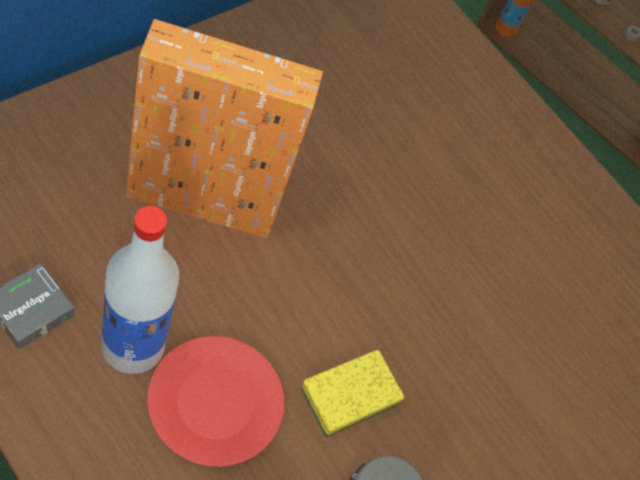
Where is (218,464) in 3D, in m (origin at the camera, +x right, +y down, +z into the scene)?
(-0.117, 0.258, 1.138)

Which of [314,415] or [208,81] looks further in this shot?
[314,415]

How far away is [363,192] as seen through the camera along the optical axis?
1386mm

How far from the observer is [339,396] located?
1.20m

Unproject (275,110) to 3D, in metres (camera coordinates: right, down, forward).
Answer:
(-0.049, -0.142, 1.087)

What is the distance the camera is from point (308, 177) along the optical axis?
1.38 meters

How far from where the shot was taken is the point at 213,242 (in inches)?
51.00

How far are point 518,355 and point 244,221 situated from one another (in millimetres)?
403

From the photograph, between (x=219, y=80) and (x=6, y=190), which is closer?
(x=219, y=80)

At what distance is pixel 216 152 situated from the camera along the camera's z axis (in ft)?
3.86

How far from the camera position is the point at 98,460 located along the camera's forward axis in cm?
112.5

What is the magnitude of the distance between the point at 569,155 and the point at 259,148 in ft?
1.87

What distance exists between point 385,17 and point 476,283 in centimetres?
47.2

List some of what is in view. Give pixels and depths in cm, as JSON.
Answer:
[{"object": "sponge", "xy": [352, 392], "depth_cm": 120.7}]

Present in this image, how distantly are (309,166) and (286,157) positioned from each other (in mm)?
234

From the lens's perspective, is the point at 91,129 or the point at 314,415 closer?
the point at 314,415

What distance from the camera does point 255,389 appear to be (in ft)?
3.94

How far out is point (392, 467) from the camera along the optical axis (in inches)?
42.96
